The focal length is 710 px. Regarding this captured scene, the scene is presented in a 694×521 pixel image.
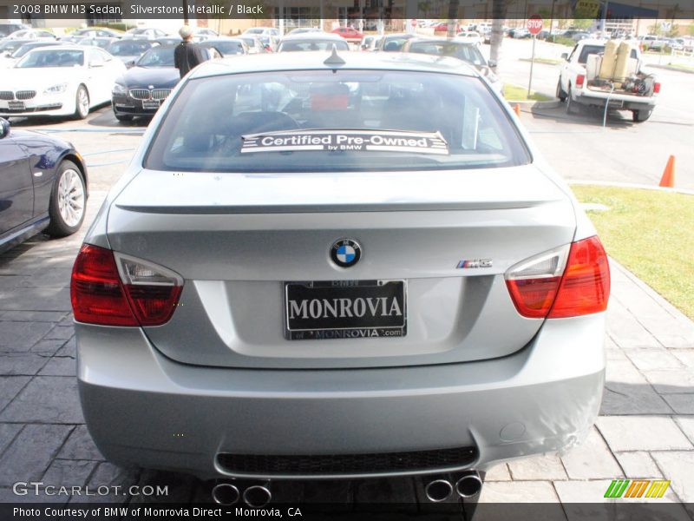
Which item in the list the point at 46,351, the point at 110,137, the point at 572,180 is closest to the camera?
the point at 46,351

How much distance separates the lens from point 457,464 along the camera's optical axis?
2.44 metres

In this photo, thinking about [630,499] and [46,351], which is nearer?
[630,499]

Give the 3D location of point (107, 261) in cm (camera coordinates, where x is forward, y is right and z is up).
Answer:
(237, -80, 0)

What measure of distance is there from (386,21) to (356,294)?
3024 inches

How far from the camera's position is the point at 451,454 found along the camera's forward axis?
2.44 meters

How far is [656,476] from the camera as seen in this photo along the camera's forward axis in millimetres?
3100

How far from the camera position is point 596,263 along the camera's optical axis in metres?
2.47

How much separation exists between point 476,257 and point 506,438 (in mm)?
627

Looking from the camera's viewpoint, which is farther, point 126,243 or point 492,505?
point 492,505

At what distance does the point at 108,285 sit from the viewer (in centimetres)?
239

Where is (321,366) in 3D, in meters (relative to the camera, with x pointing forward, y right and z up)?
(2.36, -0.08, -0.35)

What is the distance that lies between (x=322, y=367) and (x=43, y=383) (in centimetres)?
226

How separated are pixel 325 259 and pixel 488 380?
0.67 meters

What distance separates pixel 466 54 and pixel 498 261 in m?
15.0

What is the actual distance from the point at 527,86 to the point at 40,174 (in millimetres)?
23095

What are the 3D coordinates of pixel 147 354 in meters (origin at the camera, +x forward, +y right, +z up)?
(2.37, -0.66, -0.31)

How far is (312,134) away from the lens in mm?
3020

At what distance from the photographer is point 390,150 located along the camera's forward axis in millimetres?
2873

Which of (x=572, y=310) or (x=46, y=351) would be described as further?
(x=46, y=351)

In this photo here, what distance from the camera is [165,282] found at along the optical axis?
231 cm

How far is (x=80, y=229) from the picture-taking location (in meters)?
7.08

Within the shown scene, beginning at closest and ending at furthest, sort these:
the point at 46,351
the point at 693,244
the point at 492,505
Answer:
the point at 492,505 → the point at 46,351 → the point at 693,244
